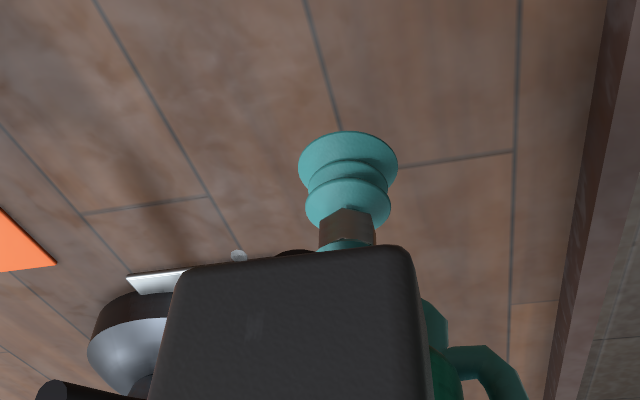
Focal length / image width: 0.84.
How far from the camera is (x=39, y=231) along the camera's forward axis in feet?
1.327

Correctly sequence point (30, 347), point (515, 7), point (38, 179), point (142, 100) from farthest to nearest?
point (30, 347) > point (38, 179) > point (142, 100) > point (515, 7)

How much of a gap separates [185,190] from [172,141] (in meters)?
0.045

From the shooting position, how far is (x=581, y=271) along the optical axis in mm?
372

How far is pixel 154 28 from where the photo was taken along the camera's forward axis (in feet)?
0.899

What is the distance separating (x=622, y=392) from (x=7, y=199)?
112.90 inches

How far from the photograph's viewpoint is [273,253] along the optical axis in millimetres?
417

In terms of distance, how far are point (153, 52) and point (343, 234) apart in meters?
0.212

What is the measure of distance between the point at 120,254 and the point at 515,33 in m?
0.323

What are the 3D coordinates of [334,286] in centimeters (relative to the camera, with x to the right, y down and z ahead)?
(0.2, 1.0, 6.4)

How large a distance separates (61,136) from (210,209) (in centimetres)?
10.5

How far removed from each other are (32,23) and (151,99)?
6.8cm

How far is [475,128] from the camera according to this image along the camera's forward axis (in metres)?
0.317

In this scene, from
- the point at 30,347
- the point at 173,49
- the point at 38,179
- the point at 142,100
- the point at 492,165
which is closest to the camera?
the point at 173,49

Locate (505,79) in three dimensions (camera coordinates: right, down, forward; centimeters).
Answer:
(10.0, -6.5, 29.1)

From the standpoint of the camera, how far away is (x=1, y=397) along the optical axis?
65.8 cm

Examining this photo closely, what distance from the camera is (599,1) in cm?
25.6

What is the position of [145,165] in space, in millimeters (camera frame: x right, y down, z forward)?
(-112, -22, 348)

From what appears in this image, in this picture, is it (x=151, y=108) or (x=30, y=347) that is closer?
(x=151, y=108)

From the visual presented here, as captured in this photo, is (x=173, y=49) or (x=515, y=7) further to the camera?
(x=173, y=49)

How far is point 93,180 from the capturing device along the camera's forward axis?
36.1 cm

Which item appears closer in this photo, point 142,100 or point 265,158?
point 142,100

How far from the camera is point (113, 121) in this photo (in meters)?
0.321
